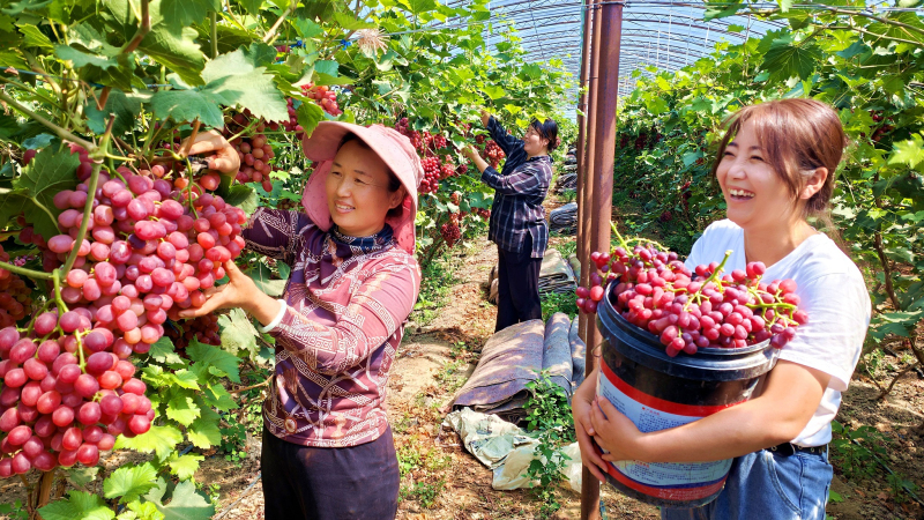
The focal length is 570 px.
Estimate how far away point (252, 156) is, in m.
1.31
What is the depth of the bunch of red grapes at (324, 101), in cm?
151.6
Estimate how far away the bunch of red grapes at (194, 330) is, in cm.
133.1
